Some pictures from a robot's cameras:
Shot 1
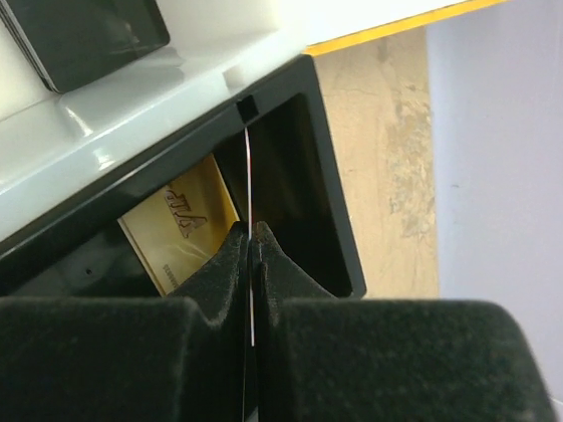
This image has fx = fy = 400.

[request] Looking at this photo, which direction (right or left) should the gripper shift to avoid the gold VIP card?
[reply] right
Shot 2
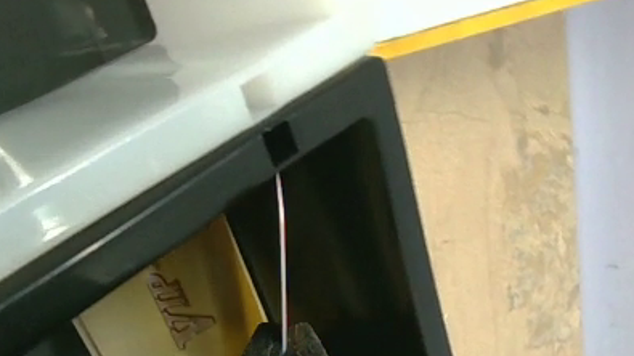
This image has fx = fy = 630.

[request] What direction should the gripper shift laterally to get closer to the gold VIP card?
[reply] left
